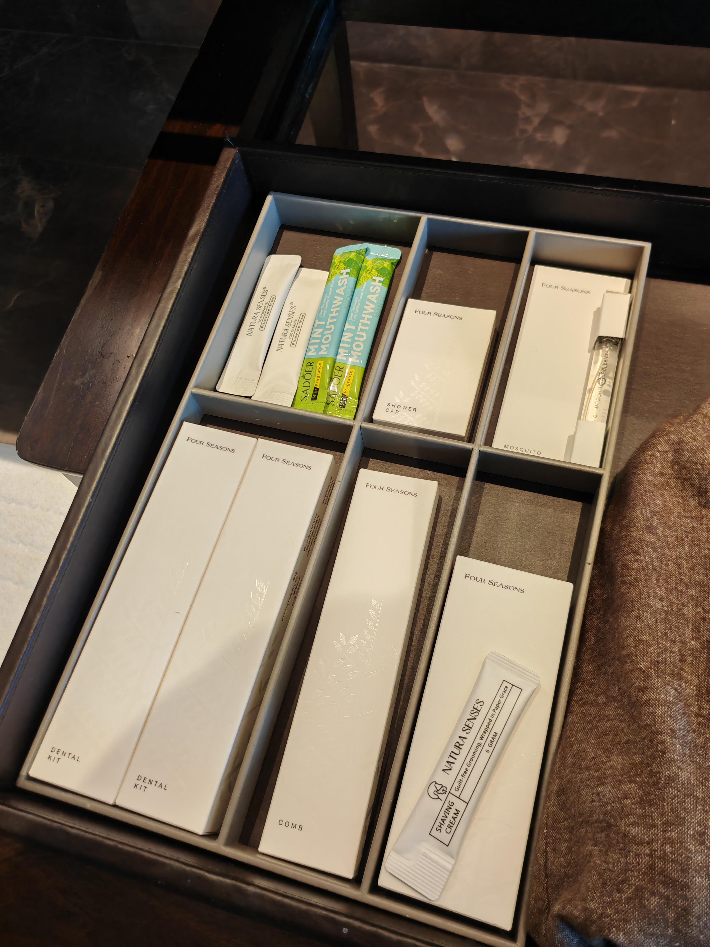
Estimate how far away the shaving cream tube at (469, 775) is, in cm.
32.8
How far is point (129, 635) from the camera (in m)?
0.374
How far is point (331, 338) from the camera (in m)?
0.465
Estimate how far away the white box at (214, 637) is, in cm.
38.6
